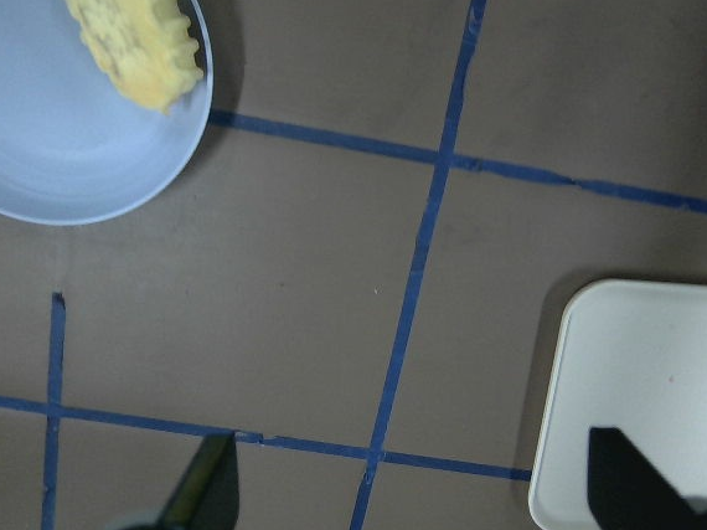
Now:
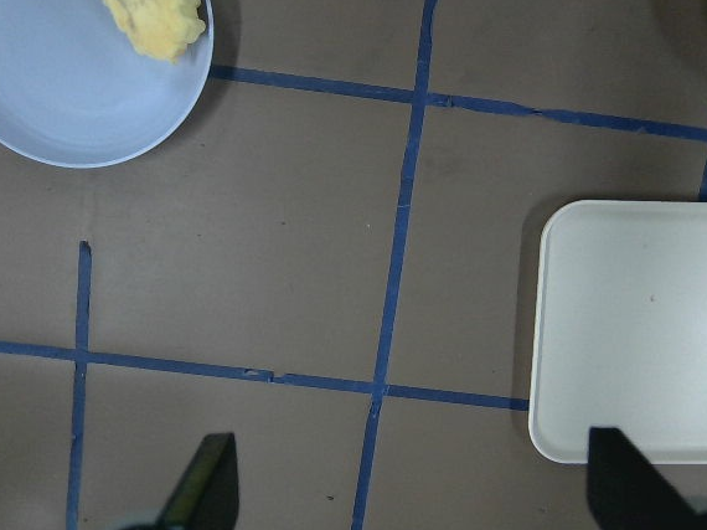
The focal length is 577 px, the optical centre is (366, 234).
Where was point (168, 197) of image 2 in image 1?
[153, 251]
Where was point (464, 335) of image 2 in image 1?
[469, 408]
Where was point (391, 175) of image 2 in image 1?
[405, 241]
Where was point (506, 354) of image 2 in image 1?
[512, 428]
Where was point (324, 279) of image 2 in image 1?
[324, 345]
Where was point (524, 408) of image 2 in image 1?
[525, 479]
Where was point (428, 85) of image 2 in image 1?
[455, 145]
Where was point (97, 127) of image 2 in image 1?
[73, 171]
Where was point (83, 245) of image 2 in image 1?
[56, 297]
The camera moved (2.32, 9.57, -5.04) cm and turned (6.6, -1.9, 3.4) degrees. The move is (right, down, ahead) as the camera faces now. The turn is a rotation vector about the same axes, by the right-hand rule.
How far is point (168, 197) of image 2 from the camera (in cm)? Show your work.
Same point in image 1: (153, 251)
Lens distortion: small
With the camera's turn undone = (153, 251) rotated by (-6.6, 1.9, -3.4) degrees = (176, 330)
Shift in y = 330 − 197 = 133 px
Pixels from centre = 330 − 234 = 96 px
Depth = (focal length × move down − pixels from centre × move ahead) ÷ shift = (577 × 9.57 − 96 × (-5.04)) ÷ 133 = (5521.89 − (-483.84)) ÷ 133 = 6005.73 ÷ 133 = 45.2 cm
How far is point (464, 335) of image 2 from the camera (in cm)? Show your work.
Same point in image 1: (469, 408)
Lens distortion: small
With the camera's turn undone = (469, 408) rotated by (-6.6, 1.9, -3.4) degrees = (506, 477)
Shift in y = 477 − 335 = 142 px
Pixels from centre = 477 − 234 = 243 px
Depth = (focal length × move down − pixels from centre × move ahead) ÷ shift = (577 × 9.57 − 243 × (-5.04)) ÷ 142 = (5521.89 − (-1224.72)) ÷ 142 = 6746.61 ÷ 142 = 47.5 cm
